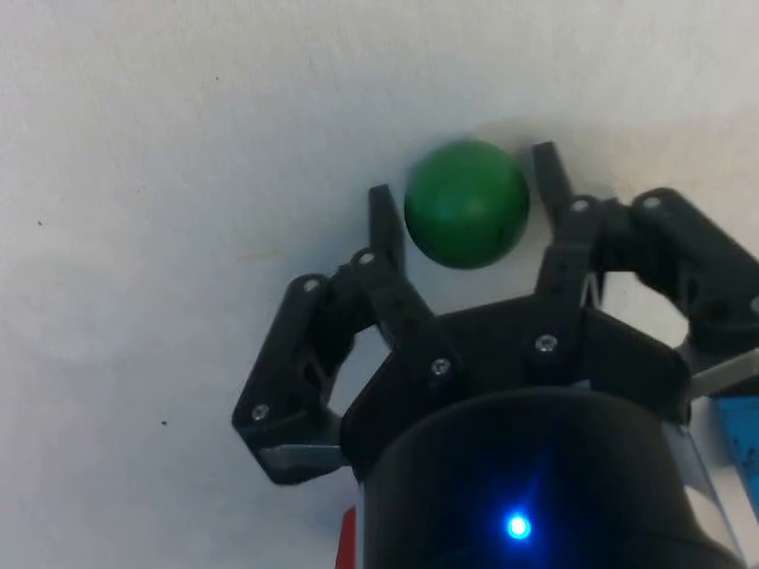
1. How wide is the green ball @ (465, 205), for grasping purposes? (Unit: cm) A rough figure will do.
4 cm
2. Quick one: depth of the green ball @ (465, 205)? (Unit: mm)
237 mm
